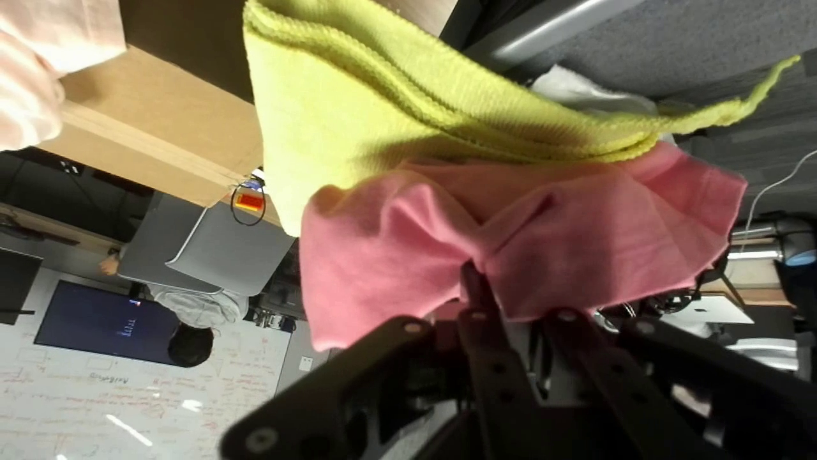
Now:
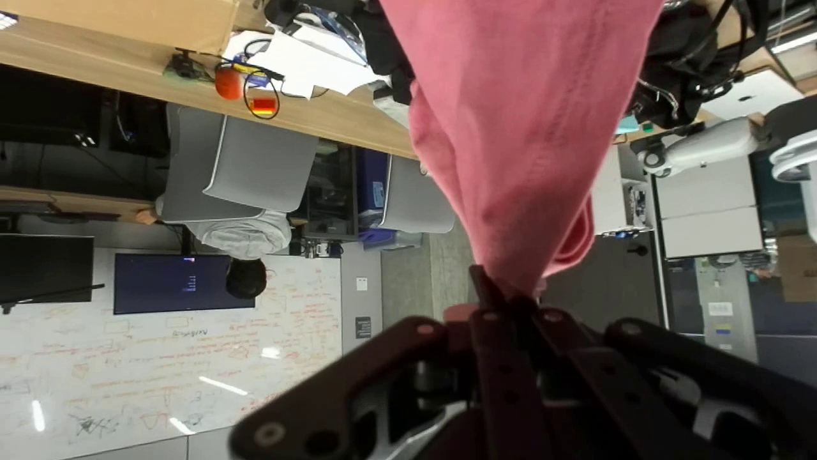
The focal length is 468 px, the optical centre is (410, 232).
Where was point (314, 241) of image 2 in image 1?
[269, 312]
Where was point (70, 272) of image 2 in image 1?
[5, 289]
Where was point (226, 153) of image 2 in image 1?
[200, 232]
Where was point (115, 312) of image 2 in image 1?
[36, 340]
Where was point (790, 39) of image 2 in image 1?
[750, 251]
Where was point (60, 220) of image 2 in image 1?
[15, 234]
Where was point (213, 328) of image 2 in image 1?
[135, 379]
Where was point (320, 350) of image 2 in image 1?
hidden
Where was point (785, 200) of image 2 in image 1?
hidden
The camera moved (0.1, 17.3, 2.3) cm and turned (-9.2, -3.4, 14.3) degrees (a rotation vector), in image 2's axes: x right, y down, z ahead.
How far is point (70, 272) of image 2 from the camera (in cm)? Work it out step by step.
In image 1: (5, 289)
Lens distortion: small
With the camera's turn undone = (5, 289) rotated by (9.2, 3.4, -14.3) degrees = (75, 302)
Disparity in y = 302 - 272 = 30 px
Pixels from centre = 302 - 232 = 70 px
Depth = (focal length * move down - pixels from centre * move ahead) / disparity = (468 * 17.3 - 70 * 2.3) / 30 = (8096.4 - 161) / 30 = 7935.4 / 30 = 264.5 cm
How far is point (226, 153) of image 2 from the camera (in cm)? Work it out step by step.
In image 1: (200, 232)
Lens distortion: small
With the camera's turn undone = (200, 232) rotated by (9.2, 3.4, -14.3) degrees = (229, 206)
Disparity in y = 206 - 153 = 53 px
Pixels from centre = 206 - 232 = -26 px
Depth = (focal length * move down - pixels from centre * move ahead) / disparity = (468 * 17.3 - (-26) * 2.3) / 53 = (8096.4 - (-59.8)) / 53 = 8156.2 / 53 = 153.9 cm
